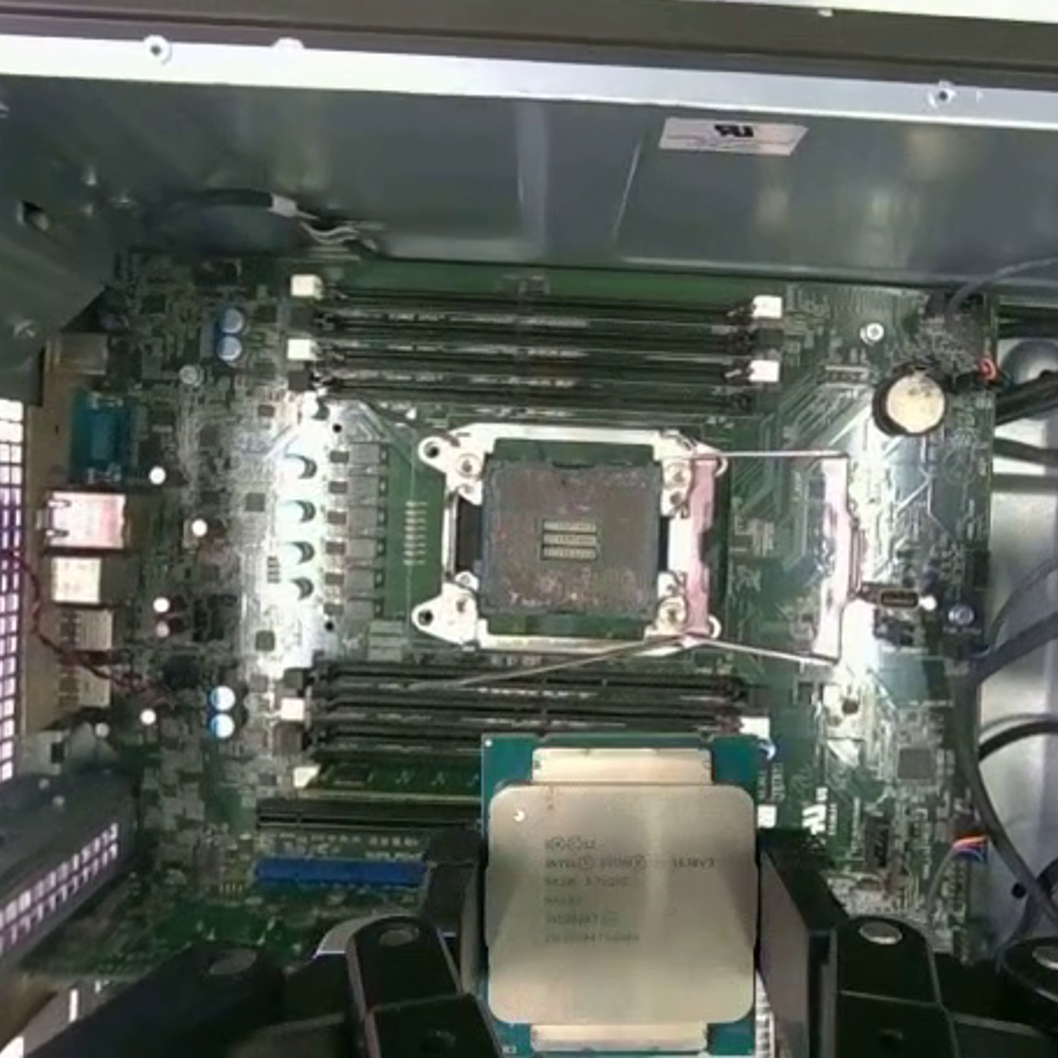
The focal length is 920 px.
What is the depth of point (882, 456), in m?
0.315
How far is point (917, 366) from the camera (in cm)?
30.9
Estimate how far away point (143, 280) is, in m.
0.310
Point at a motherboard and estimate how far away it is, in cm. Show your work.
Location: (384, 512)
Edges: (49, 615), (977, 620)
Apparent size = sqrt((977 - 49)**2 + (620 - 615)**2) = 928 px
True size ~ 30.7 cm
Depth = focal length * true size / apparent size = 920 * 30.7 / 928 = 30.4 cm
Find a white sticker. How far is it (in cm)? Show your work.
Location: (735, 138)
Edges: (664, 133), (798, 141)
Apparent size = sqrt((798 - 664)**2 + (141 - 133)**2) = 134 px
True size ~ 3.0 cm
Depth = focal length * true size / apparent size = 920 * 3.0 / 134 = 20.6 cm
